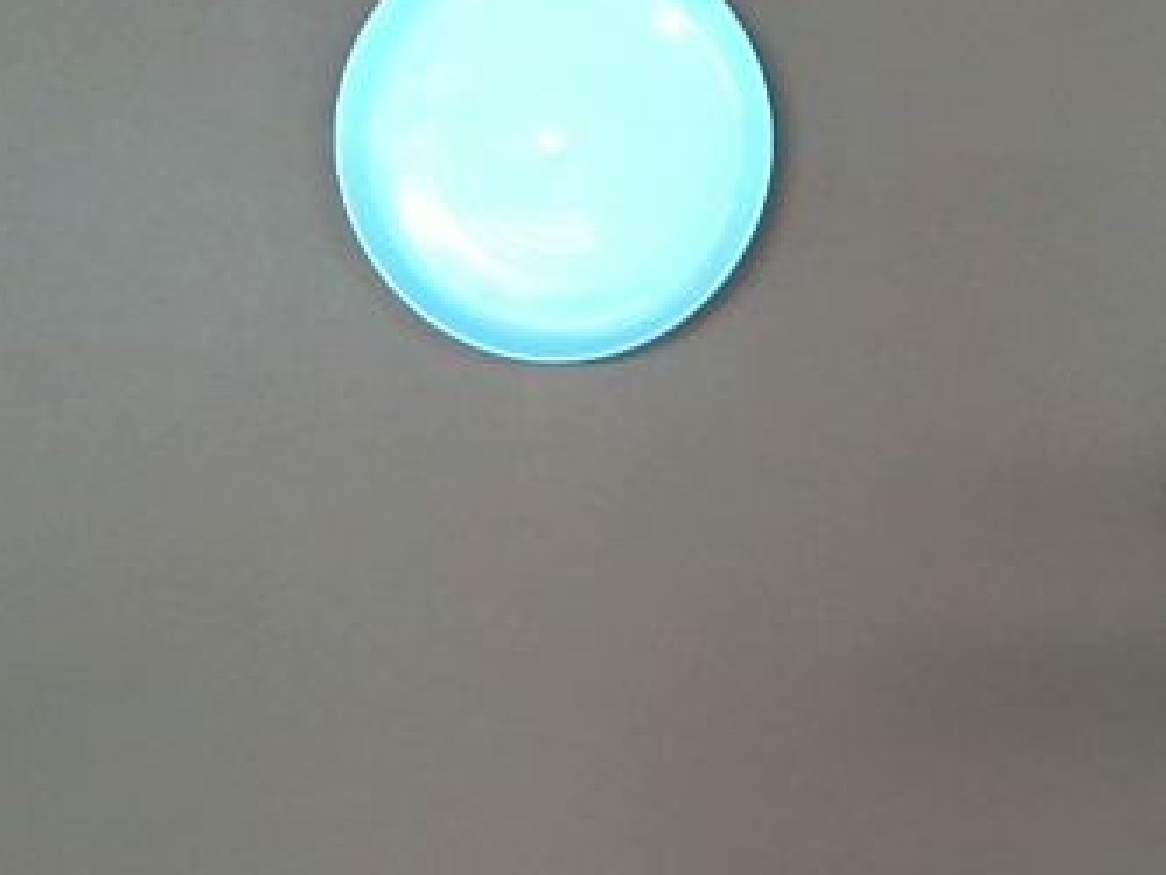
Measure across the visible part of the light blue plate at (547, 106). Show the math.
True span ≈ 18.5 cm
Edge pixels: (337, 140), (772, 140)
Span in pixels = 772 − 337 = 435 px
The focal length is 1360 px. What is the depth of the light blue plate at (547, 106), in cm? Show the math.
Distance from the camera = focal length × true span / span in pixels = 1360 × 18.5 / 435 = 57.8 cm
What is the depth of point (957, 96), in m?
0.588
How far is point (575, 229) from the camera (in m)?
0.590
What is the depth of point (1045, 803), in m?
0.620
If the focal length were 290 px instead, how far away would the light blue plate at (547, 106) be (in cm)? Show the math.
Distance from the camera = focal length × true span / span in pixels = 290 × 18.5 / 435 = 12.3 cm
